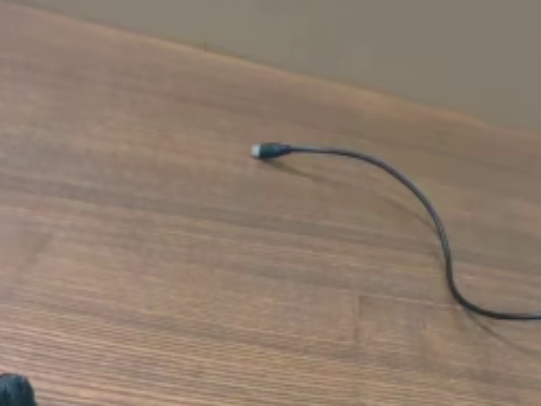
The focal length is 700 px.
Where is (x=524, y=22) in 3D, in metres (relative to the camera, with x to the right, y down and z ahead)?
(0.221, -0.157, 0.578)

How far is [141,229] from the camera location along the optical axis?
0.397 metres

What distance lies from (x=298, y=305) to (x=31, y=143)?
0.630 ft

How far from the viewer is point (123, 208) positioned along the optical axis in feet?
1.339

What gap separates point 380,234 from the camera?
44.0 cm

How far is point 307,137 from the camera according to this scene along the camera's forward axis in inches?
20.66

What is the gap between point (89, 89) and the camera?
1.675 ft

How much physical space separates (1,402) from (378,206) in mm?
388

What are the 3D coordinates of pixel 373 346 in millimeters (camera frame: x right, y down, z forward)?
(54, 73, 357)

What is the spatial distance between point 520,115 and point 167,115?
332mm

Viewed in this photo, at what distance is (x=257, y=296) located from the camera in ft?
1.217

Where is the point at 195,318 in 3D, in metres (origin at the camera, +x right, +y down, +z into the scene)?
(-0.035, 0.055, 0.349)

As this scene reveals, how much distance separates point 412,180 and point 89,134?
22.3 cm

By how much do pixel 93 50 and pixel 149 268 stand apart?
255mm

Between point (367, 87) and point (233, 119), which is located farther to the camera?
point (367, 87)

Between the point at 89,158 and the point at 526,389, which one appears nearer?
the point at 526,389

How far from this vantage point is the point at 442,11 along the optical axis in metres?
0.579

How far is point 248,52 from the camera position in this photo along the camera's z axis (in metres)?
0.616

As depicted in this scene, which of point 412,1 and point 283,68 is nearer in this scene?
point 412,1

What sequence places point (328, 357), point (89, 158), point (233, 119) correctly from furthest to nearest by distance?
point (233, 119) → point (89, 158) → point (328, 357)

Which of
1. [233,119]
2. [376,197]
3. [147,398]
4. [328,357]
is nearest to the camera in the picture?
[147,398]

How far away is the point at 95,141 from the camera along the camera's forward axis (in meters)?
0.458

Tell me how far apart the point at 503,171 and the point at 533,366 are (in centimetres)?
21.9
